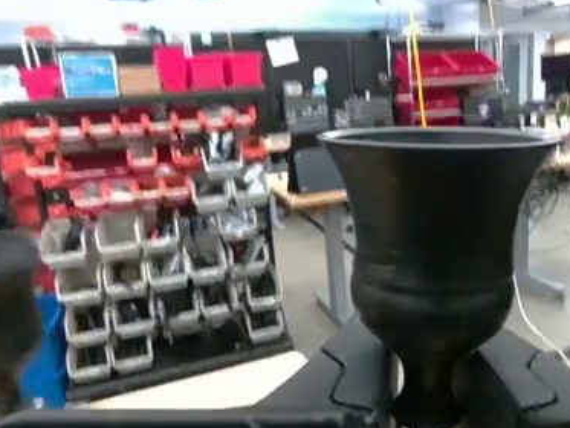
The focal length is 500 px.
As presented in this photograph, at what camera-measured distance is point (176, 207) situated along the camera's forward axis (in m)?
2.108

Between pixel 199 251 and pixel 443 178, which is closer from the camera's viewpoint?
pixel 443 178

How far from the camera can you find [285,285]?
324.5 cm

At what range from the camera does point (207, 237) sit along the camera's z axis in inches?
84.77

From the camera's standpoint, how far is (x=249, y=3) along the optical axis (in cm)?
504.1

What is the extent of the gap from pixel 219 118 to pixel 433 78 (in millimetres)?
3005

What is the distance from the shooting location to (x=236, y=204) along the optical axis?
207.4 cm

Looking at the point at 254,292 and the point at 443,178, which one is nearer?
the point at 443,178

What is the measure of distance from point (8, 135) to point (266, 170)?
1053 millimetres

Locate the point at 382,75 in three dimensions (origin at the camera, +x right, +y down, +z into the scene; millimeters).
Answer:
(983, -1378, 4873)

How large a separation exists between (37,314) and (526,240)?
314.2cm

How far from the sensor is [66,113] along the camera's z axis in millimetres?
1981

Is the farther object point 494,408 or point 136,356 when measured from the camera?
point 136,356

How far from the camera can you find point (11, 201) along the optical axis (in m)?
2.342

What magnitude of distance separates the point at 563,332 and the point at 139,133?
2.107 meters

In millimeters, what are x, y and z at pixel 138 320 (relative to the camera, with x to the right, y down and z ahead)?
(-584, 433, 2121)

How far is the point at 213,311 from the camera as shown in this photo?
2180 mm
